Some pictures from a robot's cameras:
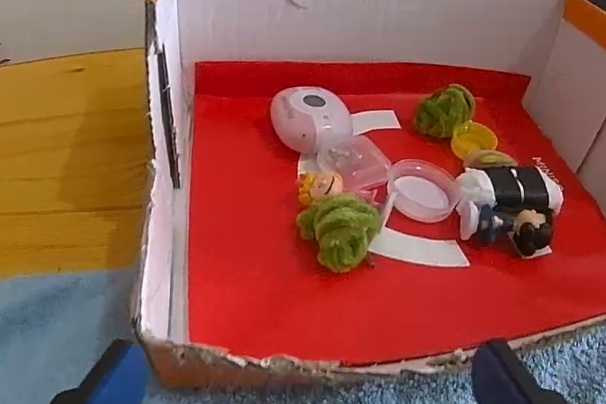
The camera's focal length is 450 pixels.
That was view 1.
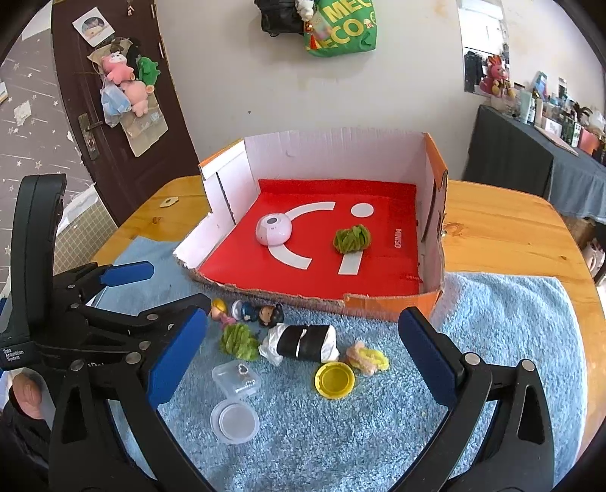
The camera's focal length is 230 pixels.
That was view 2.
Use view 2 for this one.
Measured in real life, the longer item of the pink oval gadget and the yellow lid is the pink oval gadget.
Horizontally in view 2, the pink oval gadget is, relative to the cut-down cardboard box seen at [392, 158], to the left.
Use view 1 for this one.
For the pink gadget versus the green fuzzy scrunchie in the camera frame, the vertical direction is up.
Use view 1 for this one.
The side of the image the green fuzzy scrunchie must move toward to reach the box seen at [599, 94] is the right.
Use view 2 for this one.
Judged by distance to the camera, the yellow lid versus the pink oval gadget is closer.
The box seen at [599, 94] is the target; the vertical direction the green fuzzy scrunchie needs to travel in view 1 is up.
